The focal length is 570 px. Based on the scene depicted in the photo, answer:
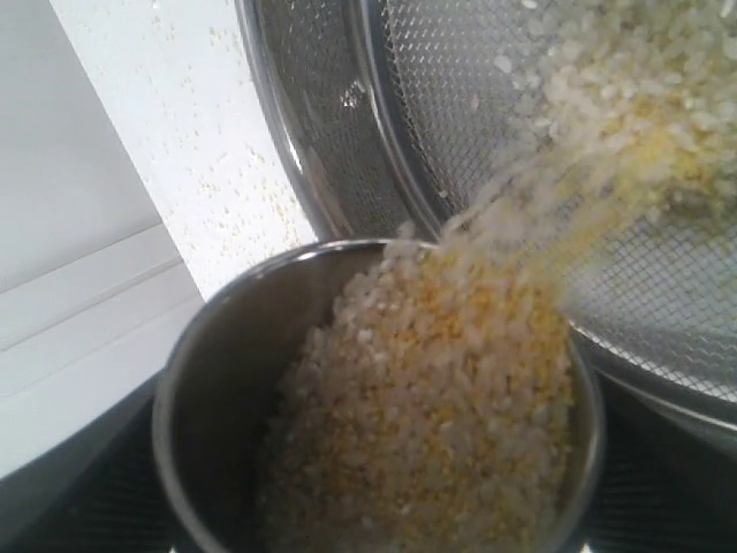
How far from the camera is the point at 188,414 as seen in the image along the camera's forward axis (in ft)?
0.29

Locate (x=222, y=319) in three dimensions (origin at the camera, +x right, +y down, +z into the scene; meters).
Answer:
(-0.025, 0.012, 0.097)

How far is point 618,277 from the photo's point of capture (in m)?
0.15

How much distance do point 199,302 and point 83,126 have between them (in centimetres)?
29.5

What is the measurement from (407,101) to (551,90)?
45 millimetres

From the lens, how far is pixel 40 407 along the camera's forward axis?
724 mm

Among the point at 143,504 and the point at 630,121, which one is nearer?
the point at 143,504

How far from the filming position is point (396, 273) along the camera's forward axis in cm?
10.4

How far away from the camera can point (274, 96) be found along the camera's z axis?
6.09 inches

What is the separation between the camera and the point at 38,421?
28.44 inches

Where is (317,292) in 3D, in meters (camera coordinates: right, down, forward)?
(-0.010, 0.008, 0.107)

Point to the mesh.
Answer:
(461, 92)

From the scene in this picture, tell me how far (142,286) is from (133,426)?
794 millimetres

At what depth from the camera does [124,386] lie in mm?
791

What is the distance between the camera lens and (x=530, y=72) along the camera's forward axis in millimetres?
142

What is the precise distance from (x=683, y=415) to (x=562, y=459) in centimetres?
8.5

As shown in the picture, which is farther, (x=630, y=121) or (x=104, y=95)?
(x=104, y=95)

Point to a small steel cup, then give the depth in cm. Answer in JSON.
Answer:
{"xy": [202, 380], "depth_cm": 9.4}

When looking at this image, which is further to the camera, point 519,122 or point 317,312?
point 519,122
